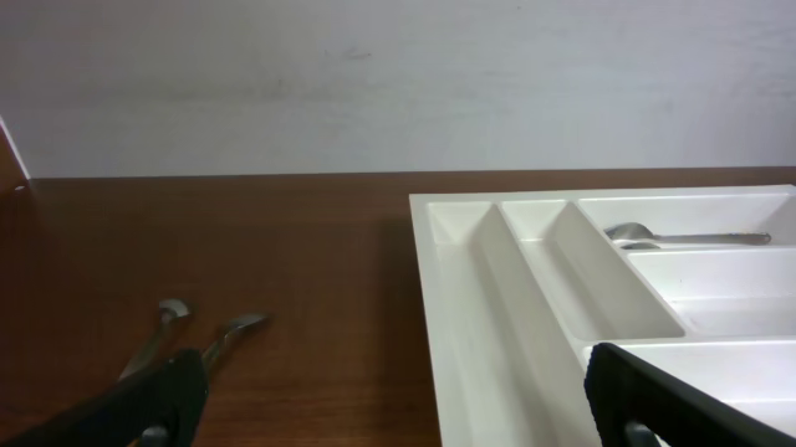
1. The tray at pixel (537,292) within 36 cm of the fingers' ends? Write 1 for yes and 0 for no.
1
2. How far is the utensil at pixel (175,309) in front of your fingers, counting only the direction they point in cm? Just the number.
21.3
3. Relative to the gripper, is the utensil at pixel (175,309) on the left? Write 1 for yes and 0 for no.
1
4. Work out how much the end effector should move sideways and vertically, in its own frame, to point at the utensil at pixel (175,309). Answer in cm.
19.6 to the left / 15.1 down
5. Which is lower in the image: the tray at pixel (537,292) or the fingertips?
the fingertips
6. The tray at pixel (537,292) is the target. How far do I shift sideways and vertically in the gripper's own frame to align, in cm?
10.7 to the right / 11.1 down
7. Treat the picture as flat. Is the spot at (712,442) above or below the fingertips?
below
